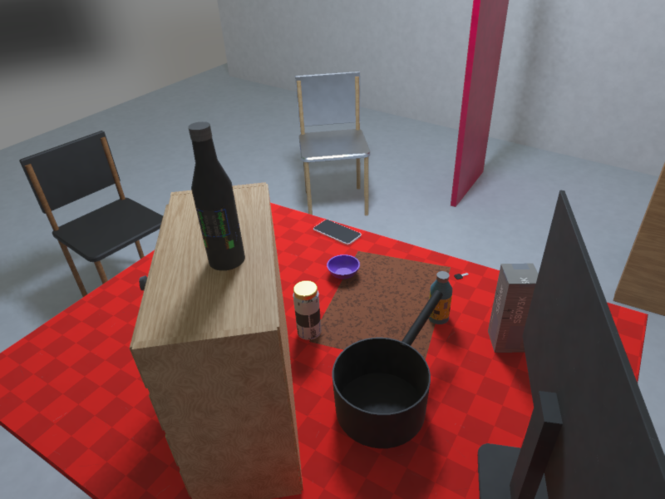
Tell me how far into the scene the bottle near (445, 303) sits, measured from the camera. 1.231 m
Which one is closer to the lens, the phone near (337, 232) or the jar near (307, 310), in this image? The jar
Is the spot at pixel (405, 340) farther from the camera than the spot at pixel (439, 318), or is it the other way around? The spot at pixel (439, 318)
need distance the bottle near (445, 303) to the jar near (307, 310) 0.345 m
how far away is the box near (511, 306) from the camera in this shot 1.100 m
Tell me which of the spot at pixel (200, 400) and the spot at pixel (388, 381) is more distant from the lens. The spot at pixel (388, 381)
